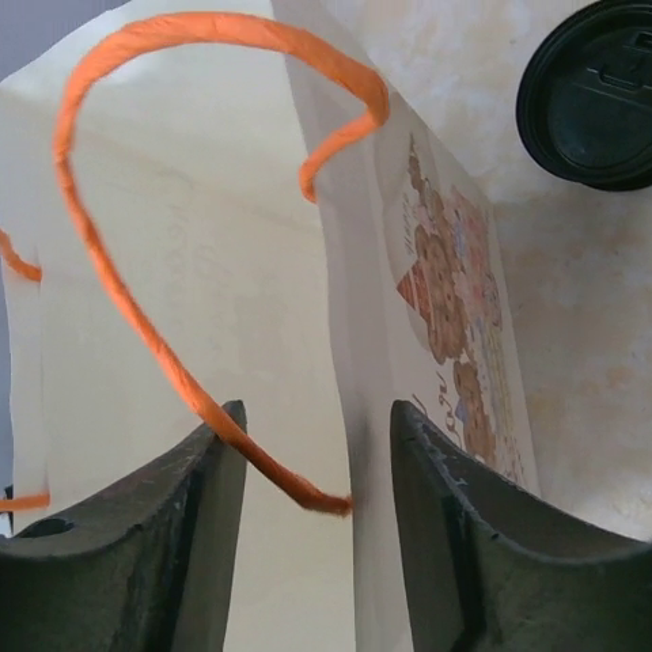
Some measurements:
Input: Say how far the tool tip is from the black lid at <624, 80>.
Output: 10.2 inches
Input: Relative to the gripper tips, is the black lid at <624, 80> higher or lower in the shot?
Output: higher
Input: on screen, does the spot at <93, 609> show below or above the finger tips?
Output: below
